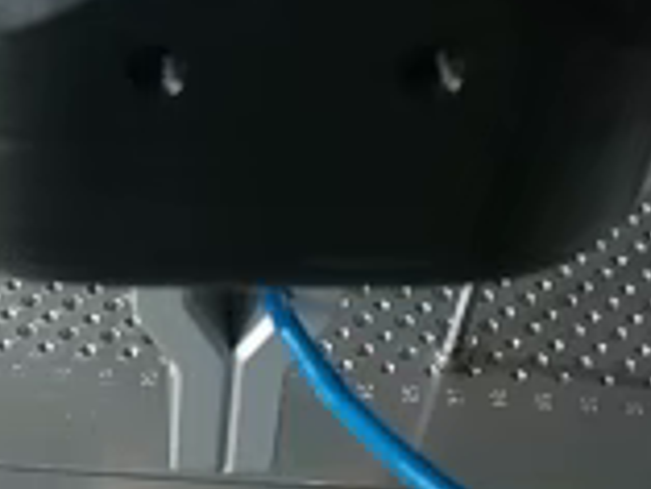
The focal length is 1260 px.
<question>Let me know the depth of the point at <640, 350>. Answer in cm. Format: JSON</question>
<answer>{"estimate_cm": 62.3}</answer>
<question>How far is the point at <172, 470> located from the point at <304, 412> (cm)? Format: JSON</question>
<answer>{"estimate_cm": 6.9}</answer>
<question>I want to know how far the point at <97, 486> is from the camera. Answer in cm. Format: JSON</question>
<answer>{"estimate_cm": 52.2}</answer>
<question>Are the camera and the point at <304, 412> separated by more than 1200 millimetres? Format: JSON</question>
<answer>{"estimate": false}</answer>
